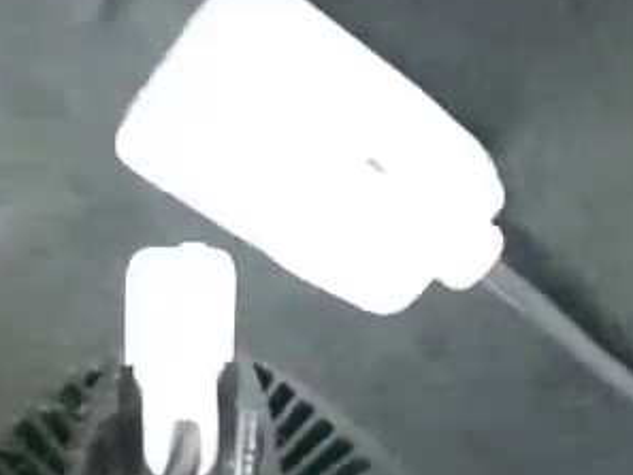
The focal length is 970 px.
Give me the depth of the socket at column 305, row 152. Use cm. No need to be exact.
14 centimetres
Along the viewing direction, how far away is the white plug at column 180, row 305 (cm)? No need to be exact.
13 centimetres
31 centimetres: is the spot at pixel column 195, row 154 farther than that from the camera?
No
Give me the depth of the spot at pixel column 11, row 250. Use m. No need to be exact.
0.17 metres
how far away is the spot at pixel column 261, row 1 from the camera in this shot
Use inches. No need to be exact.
6 inches
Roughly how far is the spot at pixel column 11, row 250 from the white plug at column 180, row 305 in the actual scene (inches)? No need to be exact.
2 inches
